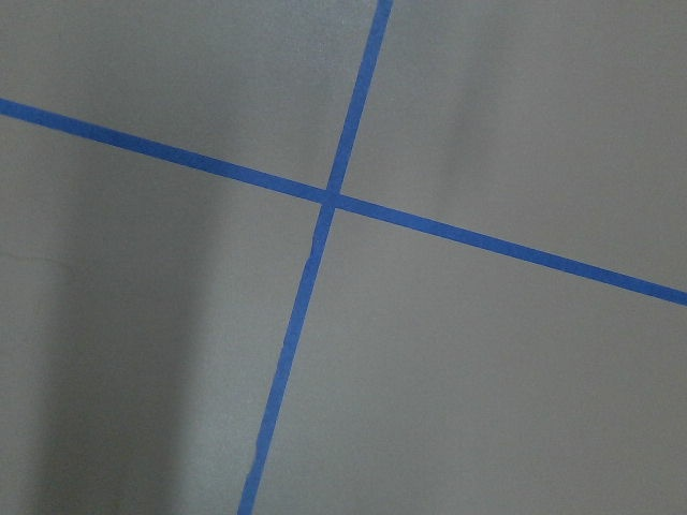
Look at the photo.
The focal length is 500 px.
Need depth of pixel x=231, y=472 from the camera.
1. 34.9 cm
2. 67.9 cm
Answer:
1. 34.9 cm
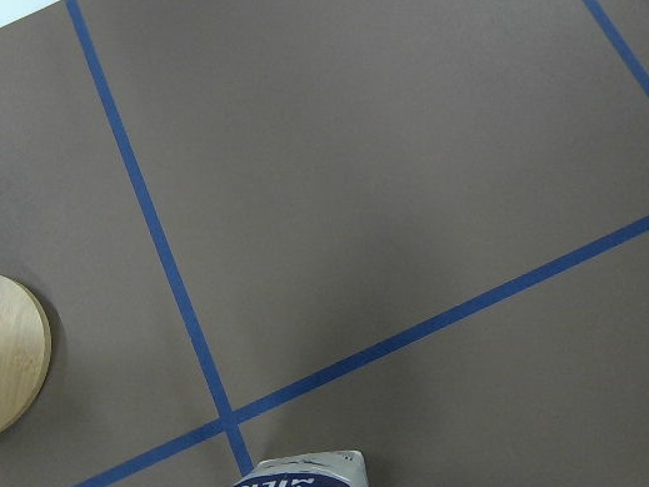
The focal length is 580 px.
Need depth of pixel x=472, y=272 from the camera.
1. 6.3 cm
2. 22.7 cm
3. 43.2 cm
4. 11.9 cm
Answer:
3. 43.2 cm
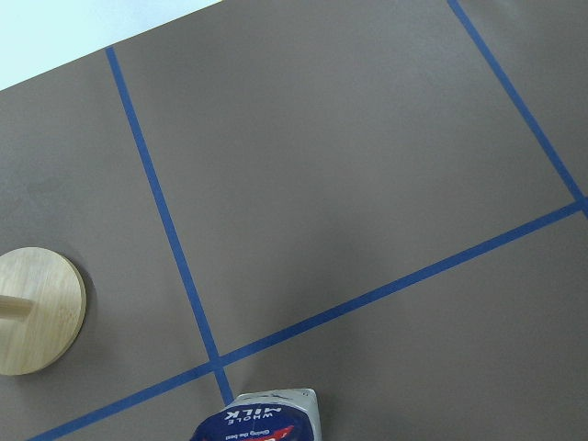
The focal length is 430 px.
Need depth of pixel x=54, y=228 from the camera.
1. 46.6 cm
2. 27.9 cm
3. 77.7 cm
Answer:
1. 46.6 cm
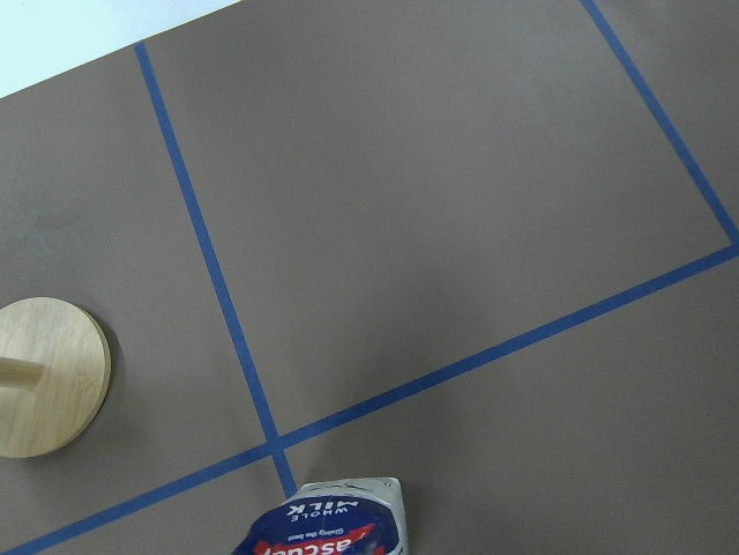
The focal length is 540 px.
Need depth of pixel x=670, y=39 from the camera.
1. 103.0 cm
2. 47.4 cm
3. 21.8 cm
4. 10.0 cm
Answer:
2. 47.4 cm
